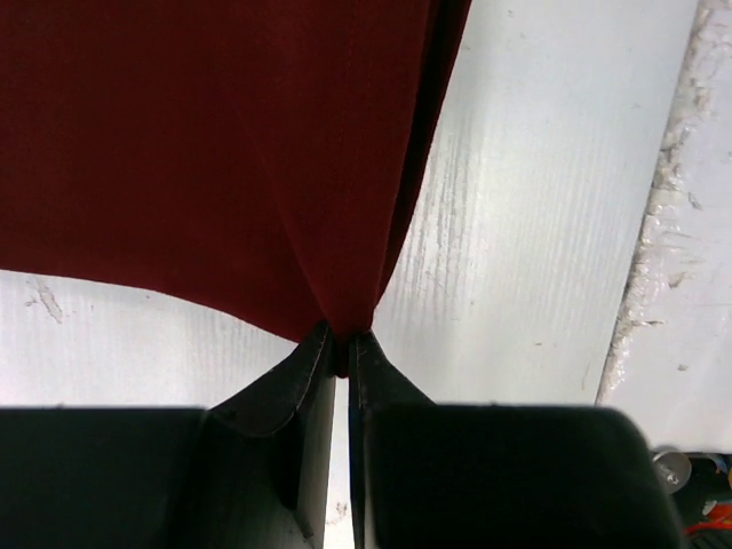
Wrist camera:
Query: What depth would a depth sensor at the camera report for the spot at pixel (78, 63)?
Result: 15.5 cm
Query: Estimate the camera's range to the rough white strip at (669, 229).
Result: 23.0 cm
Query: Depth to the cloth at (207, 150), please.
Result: 16.2 cm
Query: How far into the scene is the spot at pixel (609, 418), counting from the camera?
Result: 3.4 cm
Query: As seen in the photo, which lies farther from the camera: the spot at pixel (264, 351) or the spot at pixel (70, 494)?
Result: the spot at pixel (264, 351)
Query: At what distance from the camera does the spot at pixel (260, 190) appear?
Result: 16.5 cm
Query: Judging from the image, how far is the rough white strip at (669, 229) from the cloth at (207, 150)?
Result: 22.8 cm
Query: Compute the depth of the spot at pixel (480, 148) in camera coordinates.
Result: 21.0 cm
